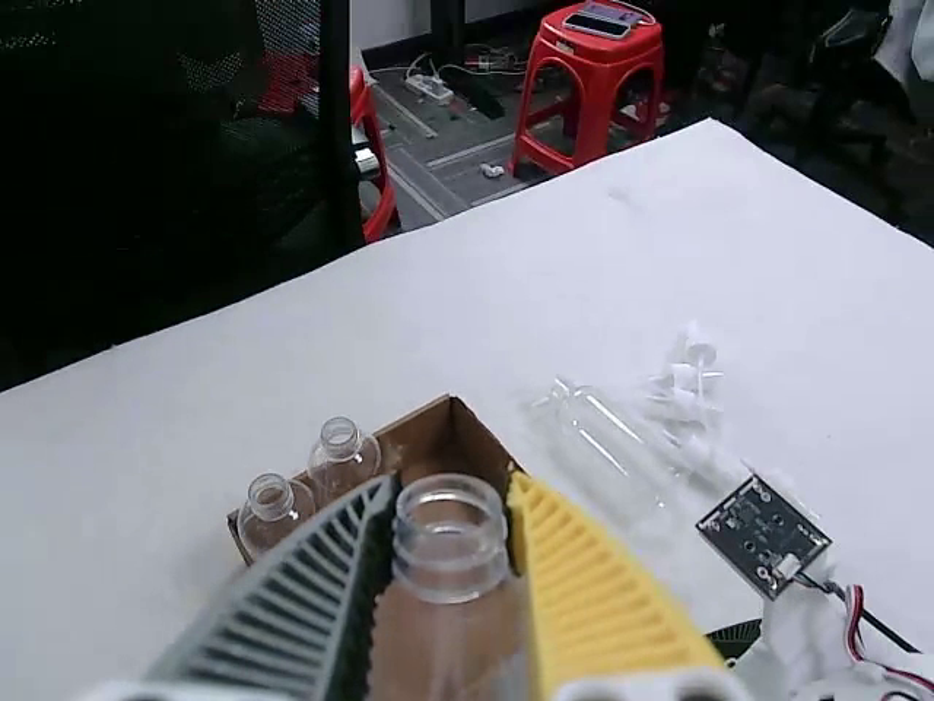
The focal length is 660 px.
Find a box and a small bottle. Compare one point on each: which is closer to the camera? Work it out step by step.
Box: at (442, 437), depth: about 44.5 cm
Small bottle: at (280, 503), depth: about 32.0 cm
Comparison: 32.0 < 44.5
Closer to the camera: small bottle
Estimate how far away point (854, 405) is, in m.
0.50
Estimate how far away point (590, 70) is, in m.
1.52
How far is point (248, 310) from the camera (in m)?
0.54
